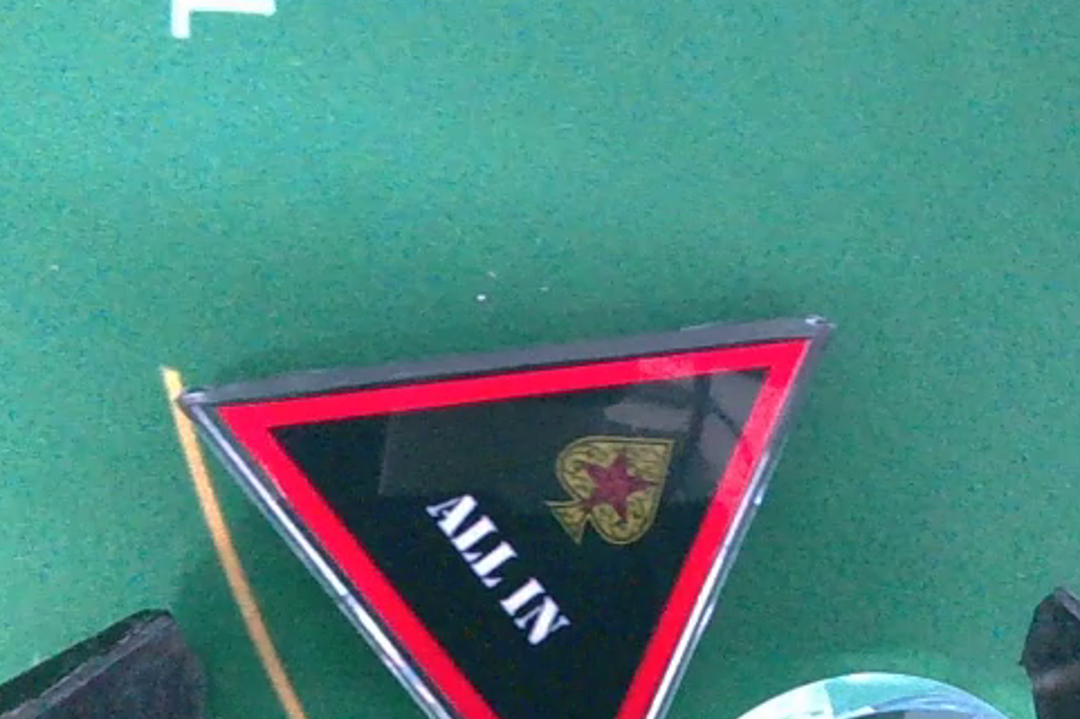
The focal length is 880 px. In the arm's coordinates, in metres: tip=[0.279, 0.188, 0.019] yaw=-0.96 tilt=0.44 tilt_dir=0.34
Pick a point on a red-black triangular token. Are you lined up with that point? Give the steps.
Red-black triangular token: at (522, 520)
Going straight down, the gripper lands at: (616, 658)
Offset right in the image ≈ -0.010 m
Offset up in the image ≈ 0.017 m
Image right, in the arm's axes = (cos(yaw), sin(yaw)) = (cos(-0.96), sin(-0.96)) = (0.574, -0.819)
Image up, in the arm's axes = (-sin(yaw), cos(yaw)) = (0.819, 0.574)
Move = offset right × image right + offset up × image up = -0.010 × (0.574, -0.819) + 0.017 × (0.819, 0.574) = (0.008, 0.018) m
Target = tip + move = (0.279, 0.188) + (0.008, 0.018) = (0.287, 0.206) m
Distance to move = √(0.008² + 0.018²) = 0.01970 m
Lined up (within 0.02 m)? 0.01970 < 0.02, so yes
